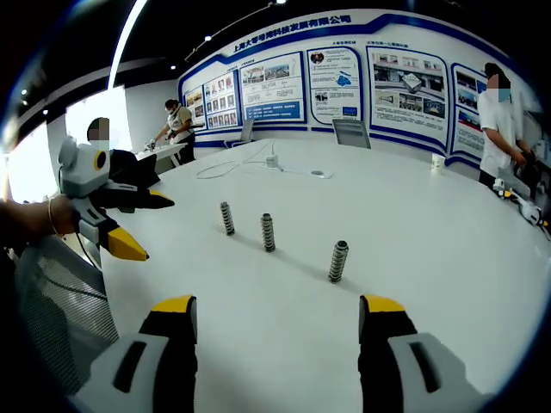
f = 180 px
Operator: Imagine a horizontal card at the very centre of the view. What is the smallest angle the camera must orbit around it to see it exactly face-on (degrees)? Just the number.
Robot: 61
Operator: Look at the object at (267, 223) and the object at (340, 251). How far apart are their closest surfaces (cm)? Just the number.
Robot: 8.9
